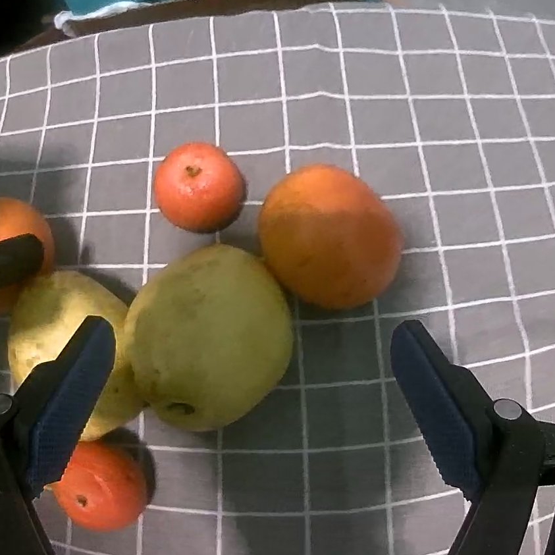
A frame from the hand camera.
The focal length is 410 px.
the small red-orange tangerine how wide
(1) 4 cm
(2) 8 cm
(1) 4 cm
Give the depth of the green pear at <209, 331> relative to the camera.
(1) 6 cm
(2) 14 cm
(2) 14 cm
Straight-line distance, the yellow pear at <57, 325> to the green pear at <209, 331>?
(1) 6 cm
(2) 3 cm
(1) 6 cm
